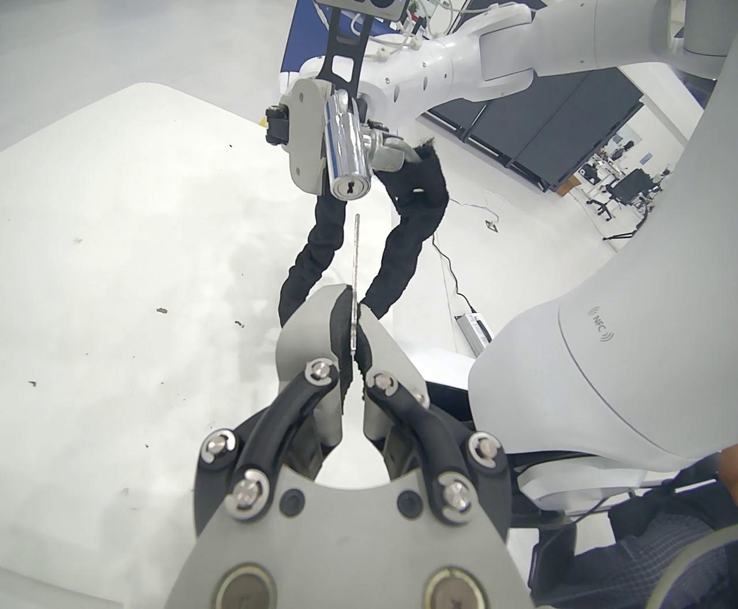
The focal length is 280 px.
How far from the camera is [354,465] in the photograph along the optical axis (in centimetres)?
28.7

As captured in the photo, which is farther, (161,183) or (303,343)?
(161,183)

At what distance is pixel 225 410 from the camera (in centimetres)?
26.7

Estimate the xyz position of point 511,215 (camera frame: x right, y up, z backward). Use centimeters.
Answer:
(169.2, 99.3, -287.7)

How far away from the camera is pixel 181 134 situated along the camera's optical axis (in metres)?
0.488

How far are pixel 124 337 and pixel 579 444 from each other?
479 millimetres

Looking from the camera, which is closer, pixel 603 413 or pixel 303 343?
pixel 303 343

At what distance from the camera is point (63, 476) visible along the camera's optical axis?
191 mm

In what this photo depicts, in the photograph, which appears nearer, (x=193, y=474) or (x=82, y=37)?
(x=193, y=474)

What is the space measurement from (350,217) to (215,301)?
0.318m

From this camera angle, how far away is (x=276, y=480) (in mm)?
64

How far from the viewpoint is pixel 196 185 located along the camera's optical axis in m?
0.428

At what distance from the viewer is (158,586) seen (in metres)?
0.179

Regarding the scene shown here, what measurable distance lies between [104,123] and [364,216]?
0.478 m

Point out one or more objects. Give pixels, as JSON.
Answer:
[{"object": "chrome lock cylinder", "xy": [344, 151]}, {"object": "thin silver key", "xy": [356, 254]}]

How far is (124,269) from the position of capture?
0.306 meters

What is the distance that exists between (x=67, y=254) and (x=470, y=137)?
450.6cm

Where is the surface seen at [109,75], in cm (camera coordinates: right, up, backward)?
(-145.9, 140.5, -147.9)
